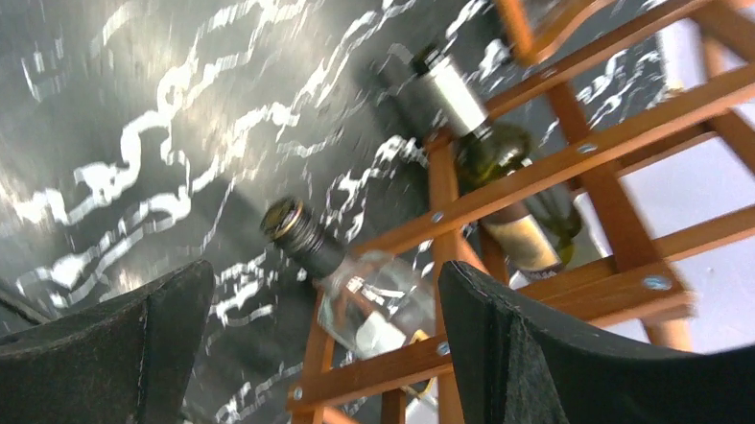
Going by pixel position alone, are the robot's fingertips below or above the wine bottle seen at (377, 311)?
In the image, the robot's fingertips are above the wine bottle seen at (377, 311).
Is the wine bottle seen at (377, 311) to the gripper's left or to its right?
I'm going with right.
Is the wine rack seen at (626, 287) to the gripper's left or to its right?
I'm going with right.
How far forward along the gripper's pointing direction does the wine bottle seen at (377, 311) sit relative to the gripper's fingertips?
Approximately 39 mm.
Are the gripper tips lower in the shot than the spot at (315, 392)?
No.
